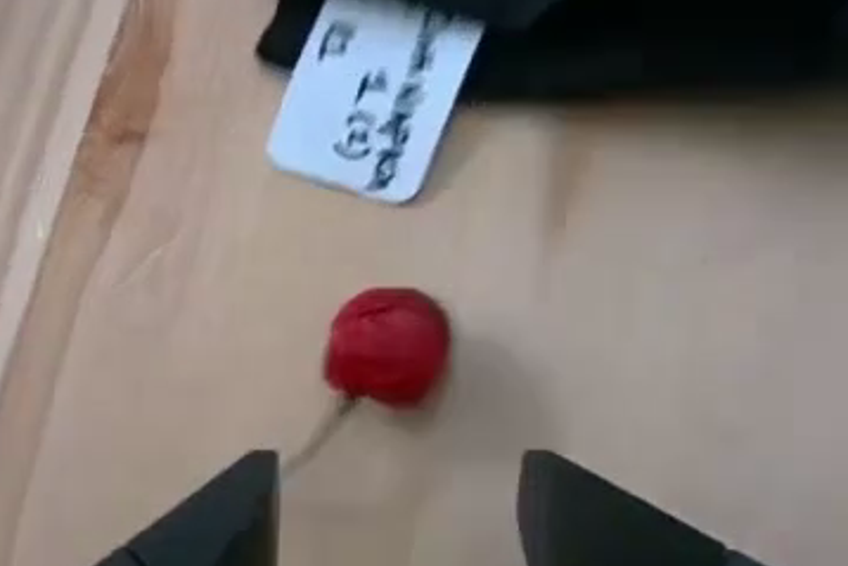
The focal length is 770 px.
right or left: which way should the black cloth at (695, 10) be moved, in this photo, to come into line with the gripper? Return JSON.

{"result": "left"}

To get to the black cloth at (695, 10), does the small red fruit at (387, 349) need to travel up or down in the frame? Return JSON.

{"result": "up"}

Tell me whether the small red fruit at (387, 349) is left or right of the black cloth at (695, 10) in the image. Return JSON.

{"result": "left"}

